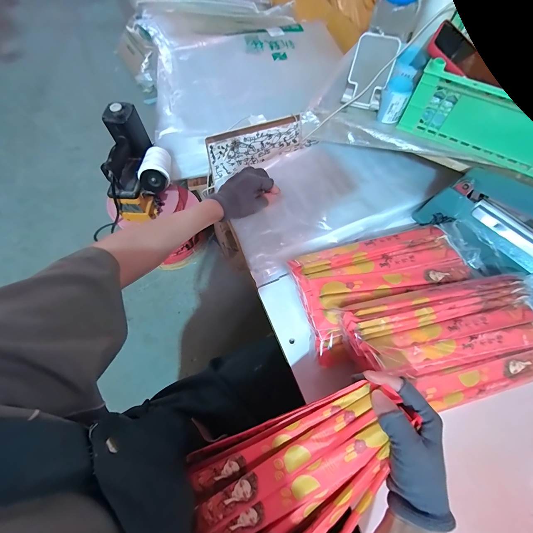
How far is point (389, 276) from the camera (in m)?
0.42
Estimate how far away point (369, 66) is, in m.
0.46
